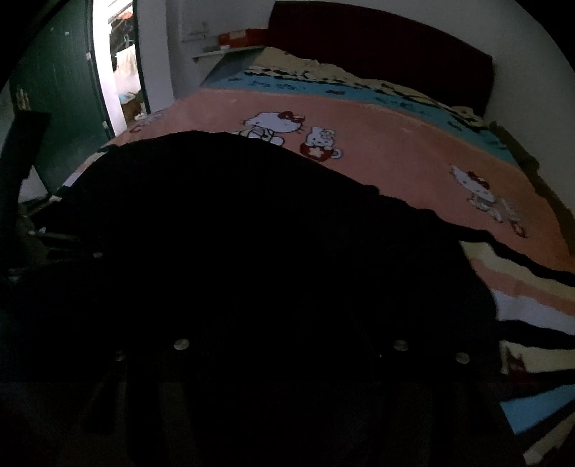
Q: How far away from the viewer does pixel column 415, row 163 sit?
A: 430mm from the camera.
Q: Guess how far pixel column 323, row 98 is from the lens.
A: Maybe 668mm.
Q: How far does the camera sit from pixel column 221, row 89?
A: Somewhere near 751mm.
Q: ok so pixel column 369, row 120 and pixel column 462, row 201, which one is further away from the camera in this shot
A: Pixel column 369, row 120 is the farther one.
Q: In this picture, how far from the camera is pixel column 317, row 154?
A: Roughly 409mm.
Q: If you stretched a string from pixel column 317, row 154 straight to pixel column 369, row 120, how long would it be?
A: approx 306mm
